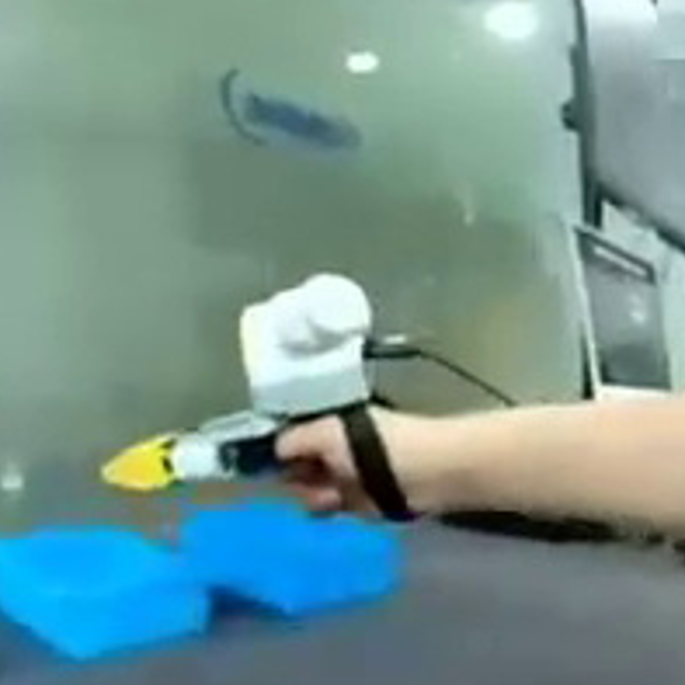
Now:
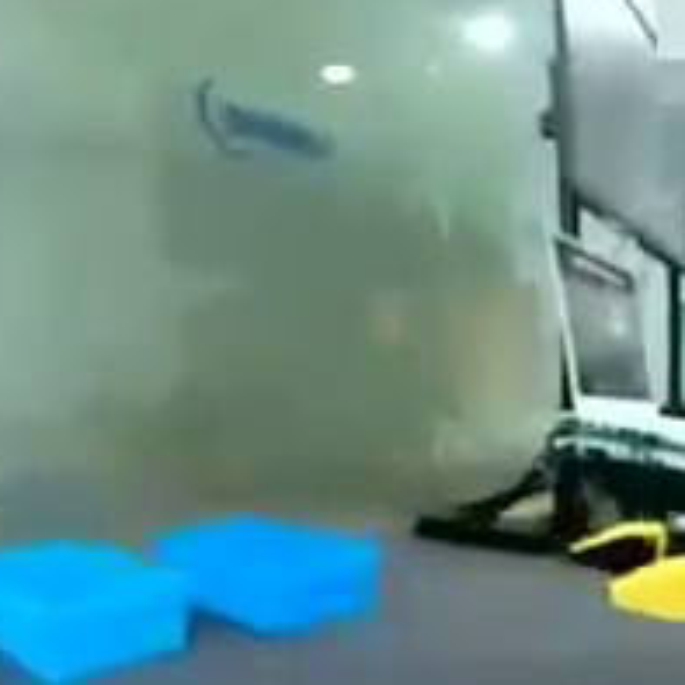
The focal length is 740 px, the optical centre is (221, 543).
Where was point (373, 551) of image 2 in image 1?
[391, 540]
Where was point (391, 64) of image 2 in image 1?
[413, 53]
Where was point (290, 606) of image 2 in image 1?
[308, 592]
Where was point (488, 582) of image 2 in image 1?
[507, 572]
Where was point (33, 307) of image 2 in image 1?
[57, 295]
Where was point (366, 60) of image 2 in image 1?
[389, 50]
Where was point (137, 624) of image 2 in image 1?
[160, 606]
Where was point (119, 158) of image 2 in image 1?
[143, 148]
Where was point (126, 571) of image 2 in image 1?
[148, 556]
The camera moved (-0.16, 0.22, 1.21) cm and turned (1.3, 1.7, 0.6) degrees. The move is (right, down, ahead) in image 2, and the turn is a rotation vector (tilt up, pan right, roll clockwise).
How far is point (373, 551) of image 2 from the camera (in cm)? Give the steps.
Match in image 1: (391, 540)
Lens distortion: small
Corrected for the turn = (391, 540) rotated by (-1.3, -1.7, -0.6) degrees = (368, 555)
Shift in x = 368 - 373 = -5 px, too small to triangulate
Depth ≈ 59.2 cm
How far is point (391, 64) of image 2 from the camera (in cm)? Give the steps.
Match in image 1: (413, 53)
Lens distortion: too large to triangulate
Depth ≈ 94.8 cm
